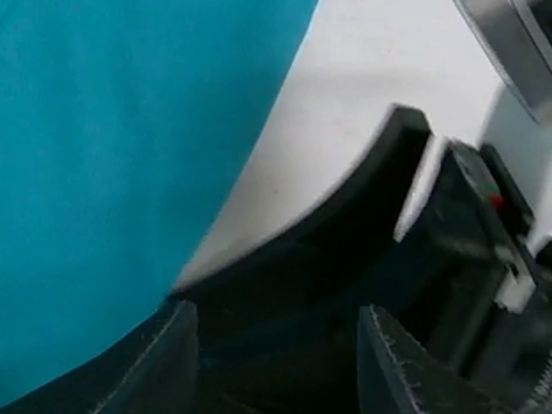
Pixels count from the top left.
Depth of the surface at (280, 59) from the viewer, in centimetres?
Looks like 28.3 centimetres.
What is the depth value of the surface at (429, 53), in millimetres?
Around 362 millimetres.
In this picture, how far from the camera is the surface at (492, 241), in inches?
It's roughly 6.9 inches from the lens.
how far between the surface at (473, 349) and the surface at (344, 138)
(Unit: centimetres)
Estimated: 15.3 centimetres.
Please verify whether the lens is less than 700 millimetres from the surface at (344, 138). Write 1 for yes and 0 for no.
1
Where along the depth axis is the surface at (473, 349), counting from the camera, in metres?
I'd estimate 0.185 metres.
